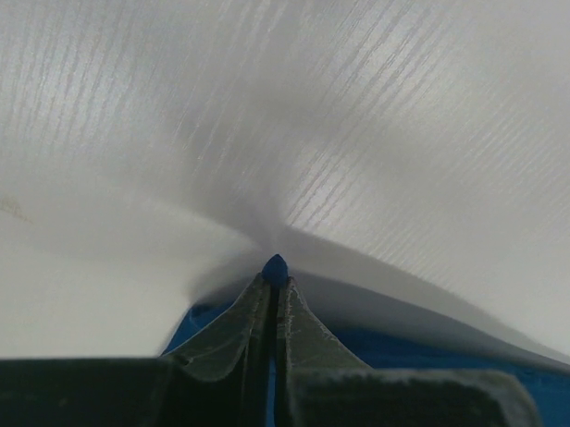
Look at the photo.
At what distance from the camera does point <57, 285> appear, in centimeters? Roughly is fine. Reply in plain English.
From where the picture was taken, point <57, 285> is about 16 centimeters away.
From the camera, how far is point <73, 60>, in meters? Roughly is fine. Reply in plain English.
The z-distance from the camera to point <73, 60> is 0.11 meters.
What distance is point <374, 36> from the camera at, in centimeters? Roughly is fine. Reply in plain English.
The camera sees point <374, 36> at a depth of 12 centimeters.
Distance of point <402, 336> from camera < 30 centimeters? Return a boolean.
true
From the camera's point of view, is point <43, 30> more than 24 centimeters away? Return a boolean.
false
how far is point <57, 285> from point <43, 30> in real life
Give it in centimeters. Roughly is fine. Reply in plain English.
The estimated distance from point <57, 285> to point <43, 30> is 10 centimeters.
